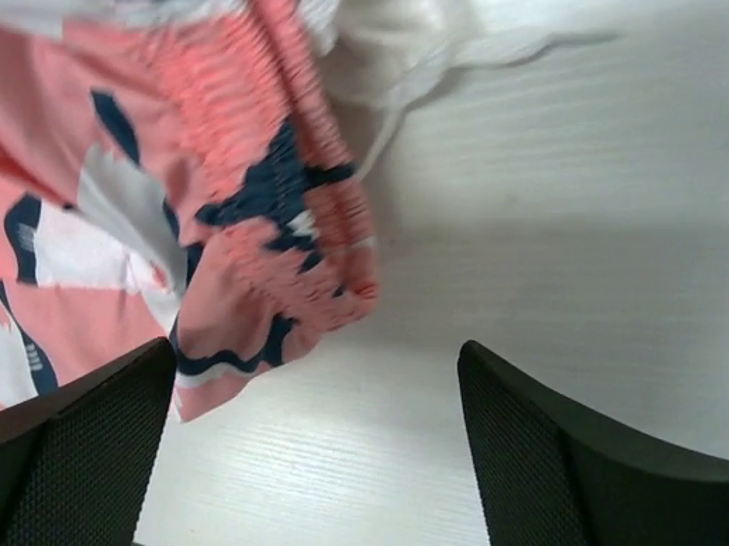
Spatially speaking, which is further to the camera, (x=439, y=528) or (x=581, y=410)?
(x=439, y=528)

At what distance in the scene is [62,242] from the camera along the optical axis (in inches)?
7.25

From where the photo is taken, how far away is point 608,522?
0.070 metres

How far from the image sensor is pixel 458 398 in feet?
0.615

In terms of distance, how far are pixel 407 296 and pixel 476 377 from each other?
0.045 m

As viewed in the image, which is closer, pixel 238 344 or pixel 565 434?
pixel 565 434

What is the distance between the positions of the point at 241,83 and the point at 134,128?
4.2 centimetres

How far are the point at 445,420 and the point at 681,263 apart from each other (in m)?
0.092

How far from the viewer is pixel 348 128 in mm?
155

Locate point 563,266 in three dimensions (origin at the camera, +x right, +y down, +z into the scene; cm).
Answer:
(5.3, -0.2, 15.1)

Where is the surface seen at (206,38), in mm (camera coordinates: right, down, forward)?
(-35, -52, 123)

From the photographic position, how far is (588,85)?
0.128 metres

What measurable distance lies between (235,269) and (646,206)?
103 millimetres

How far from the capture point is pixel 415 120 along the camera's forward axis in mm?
146

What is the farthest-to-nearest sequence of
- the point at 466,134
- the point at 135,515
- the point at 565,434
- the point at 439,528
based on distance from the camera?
the point at 439,528
the point at 466,134
the point at 135,515
the point at 565,434

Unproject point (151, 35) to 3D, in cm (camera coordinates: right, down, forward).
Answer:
(-4.9, -5.5, 12.6)

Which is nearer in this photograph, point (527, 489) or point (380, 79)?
point (527, 489)

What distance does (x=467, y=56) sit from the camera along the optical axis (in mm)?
134

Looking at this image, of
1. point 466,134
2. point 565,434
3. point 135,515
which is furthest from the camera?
point 466,134

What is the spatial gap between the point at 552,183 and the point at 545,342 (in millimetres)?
49

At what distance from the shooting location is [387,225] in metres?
0.165

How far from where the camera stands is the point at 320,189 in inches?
5.46

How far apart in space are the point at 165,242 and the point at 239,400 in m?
0.097
